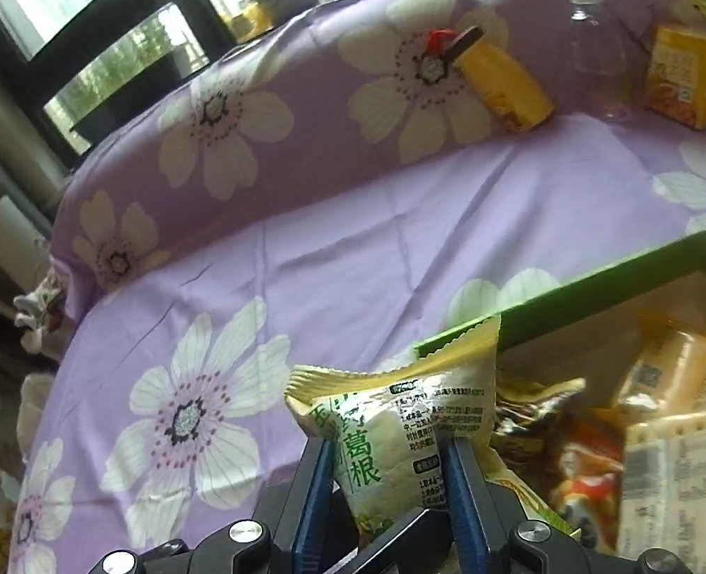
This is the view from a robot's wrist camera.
Of the two, point (430, 65) and point (610, 112), the one nearest the camera is point (610, 112).
Comparing point (289, 142) and the yellow carton at (686, 76), the more distant object is point (289, 142).
Measured from the camera, the closer of point (145, 312) and point (472, 19) is point (472, 19).
Point (38, 473) has a depth from the camera of 43.8 centimetres.
The estimated depth of the yellow bottle at (504, 83) from the camera is 45.3 centimetres.
Point (591, 565) lies at roughly 6.4 centimetres from the camera.
A straight line from the yellow bottle at (504, 83) to point (472, 19) would be 11.3 centimetres long.
Point (591, 565) and the yellow carton at (686, 76) sit about 52.8 centimetres from each other.
